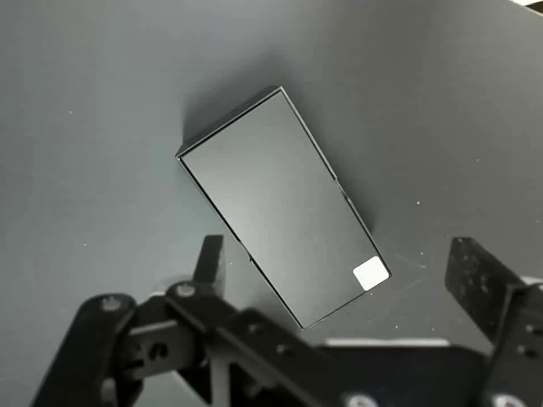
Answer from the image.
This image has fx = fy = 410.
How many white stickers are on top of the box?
There is one white sticker on top of the box.
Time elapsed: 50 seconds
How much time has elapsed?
50 seconds have elapsed.
Distance of the table seen at (38, 198) from the lens?
about 39.6 centimeters
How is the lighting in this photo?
Dim and muted, with soft shadows.
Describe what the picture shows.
A dark rectangular box with a small white patch near one corner lies on a plain grey surface, with black gripper fingers at the bottom of the view.
